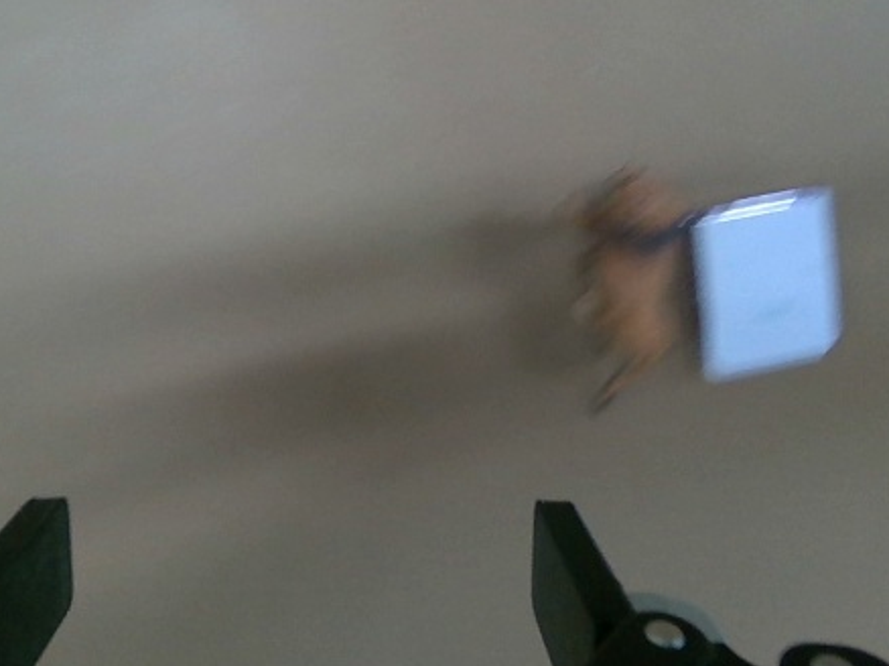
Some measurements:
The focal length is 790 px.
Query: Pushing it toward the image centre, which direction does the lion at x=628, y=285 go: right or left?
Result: left
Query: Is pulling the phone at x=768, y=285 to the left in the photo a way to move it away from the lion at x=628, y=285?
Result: no
